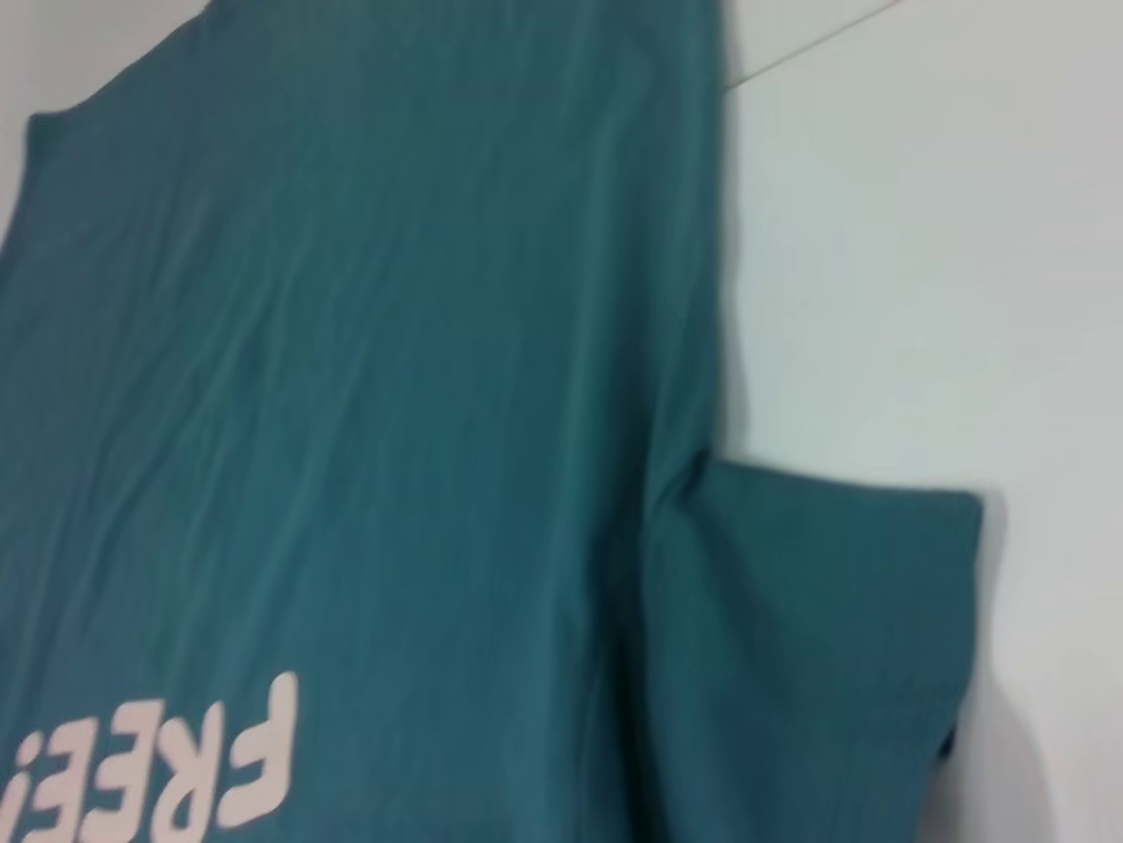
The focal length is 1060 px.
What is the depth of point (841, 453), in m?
0.289
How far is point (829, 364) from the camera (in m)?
0.304
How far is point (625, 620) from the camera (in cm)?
29.9
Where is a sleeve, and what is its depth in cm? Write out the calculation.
Position in the image: (801, 624)
Opposite edges: (631, 642), (965, 687)
Apparent span = √((965 − 631)² + (687 − 642)²) = 337 px
Actual span ≈ 8.8 cm
Distance from the camera = focal length × actual span / apparent span = 1060 × 8.8 / 337 = 27.7 cm
